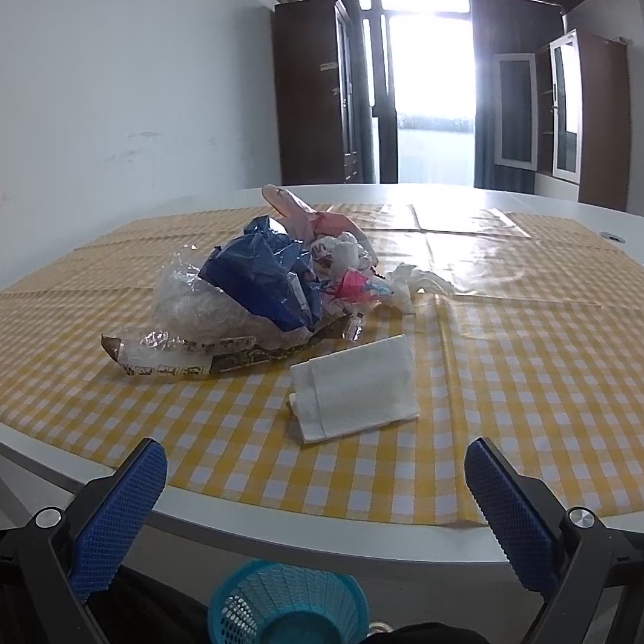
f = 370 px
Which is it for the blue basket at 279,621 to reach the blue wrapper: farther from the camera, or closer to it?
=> closer
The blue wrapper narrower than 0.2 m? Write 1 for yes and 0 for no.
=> 1
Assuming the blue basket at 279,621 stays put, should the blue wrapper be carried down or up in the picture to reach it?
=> down
